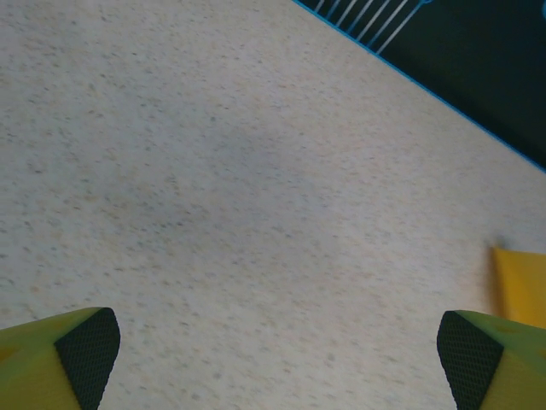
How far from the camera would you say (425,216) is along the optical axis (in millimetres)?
385

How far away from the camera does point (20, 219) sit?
21.9cm

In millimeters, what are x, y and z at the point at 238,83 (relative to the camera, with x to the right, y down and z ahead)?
(-36, -127, 347)

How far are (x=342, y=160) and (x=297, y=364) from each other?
0.212 m

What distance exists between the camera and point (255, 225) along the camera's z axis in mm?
290

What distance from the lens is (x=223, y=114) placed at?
32.3cm

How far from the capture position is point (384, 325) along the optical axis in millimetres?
304

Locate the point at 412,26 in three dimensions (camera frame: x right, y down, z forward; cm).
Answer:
(19.6, -25.0, 46.1)

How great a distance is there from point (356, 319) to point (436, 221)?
173 mm

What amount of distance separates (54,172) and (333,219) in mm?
240

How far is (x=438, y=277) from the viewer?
1.169ft

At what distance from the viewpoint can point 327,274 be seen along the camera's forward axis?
300mm

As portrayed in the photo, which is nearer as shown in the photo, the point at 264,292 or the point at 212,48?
the point at 264,292

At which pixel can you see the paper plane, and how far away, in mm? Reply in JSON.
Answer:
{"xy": [522, 286], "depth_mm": 372}

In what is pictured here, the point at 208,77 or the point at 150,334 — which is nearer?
the point at 150,334

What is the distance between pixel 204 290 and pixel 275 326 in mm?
63

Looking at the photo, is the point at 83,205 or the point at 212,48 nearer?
the point at 83,205

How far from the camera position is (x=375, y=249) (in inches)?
13.20
